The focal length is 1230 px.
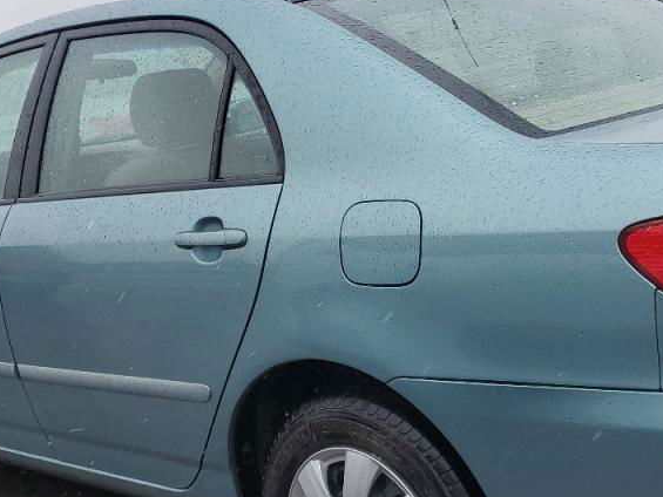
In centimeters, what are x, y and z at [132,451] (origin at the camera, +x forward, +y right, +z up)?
(330, -53, -55)

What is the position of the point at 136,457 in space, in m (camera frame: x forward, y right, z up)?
(3.30, -0.52, -0.56)

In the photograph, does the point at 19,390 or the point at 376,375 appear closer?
the point at 376,375

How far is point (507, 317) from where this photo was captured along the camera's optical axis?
91.5 inches

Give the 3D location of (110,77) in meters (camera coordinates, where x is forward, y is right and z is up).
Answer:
(3.42, -0.60, 0.46)

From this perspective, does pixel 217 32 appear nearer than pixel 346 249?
No

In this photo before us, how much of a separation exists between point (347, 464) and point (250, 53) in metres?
1.01

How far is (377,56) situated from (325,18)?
0.24 m

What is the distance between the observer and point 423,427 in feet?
8.40

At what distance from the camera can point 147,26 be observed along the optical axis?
3.34 meters

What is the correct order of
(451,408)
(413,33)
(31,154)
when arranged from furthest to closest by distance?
(31,154), (413,33), (451,408)

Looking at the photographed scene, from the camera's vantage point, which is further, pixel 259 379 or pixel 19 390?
pixel 19 390

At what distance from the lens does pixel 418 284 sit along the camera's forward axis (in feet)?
8.05

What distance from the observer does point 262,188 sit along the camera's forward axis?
285cm

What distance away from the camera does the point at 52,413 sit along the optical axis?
3528mm

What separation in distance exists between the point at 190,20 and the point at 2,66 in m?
0.94

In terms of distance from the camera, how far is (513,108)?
2601 mm

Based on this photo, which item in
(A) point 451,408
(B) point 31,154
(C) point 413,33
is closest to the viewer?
(A) point 451,408

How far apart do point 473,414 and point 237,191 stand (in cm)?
85

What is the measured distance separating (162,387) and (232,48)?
0.86 m

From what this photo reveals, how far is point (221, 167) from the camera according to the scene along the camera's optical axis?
3.00 meters

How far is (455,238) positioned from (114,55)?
1.42m

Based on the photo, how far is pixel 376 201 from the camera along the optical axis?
257cm
